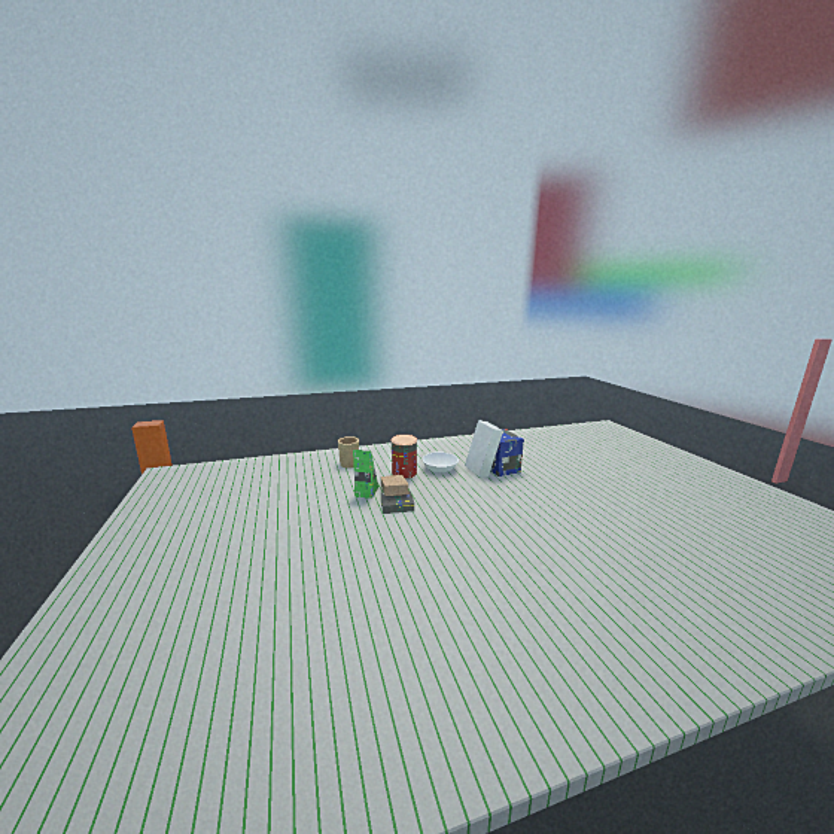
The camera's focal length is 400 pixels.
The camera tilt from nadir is 72°.
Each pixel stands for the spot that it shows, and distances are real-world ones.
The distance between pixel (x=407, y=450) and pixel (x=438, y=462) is 162 millimetres.
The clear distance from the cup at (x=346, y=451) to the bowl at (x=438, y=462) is 193 millimetres.
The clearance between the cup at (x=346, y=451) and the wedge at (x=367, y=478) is 122 millimetres.
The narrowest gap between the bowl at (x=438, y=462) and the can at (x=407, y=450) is 20 millimetres.
